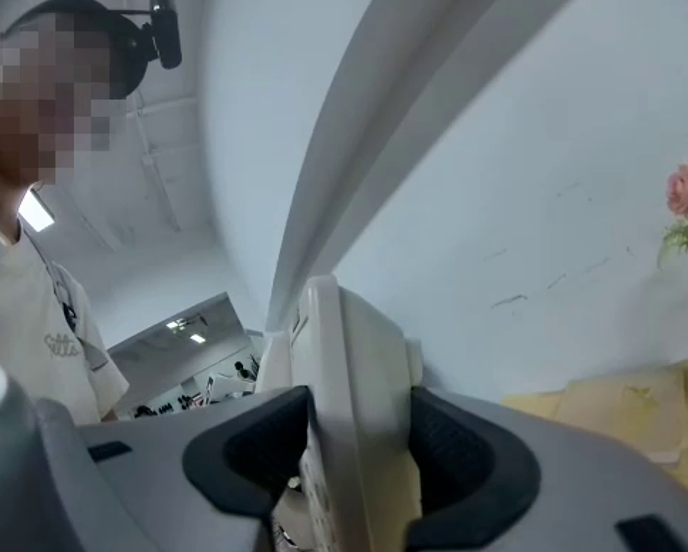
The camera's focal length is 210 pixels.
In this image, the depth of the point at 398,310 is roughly 2.2 ft.
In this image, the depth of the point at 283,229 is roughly 2.4 ft.
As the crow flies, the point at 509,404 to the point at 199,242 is 11.9 ft.
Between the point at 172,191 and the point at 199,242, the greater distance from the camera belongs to the point at 199,242.
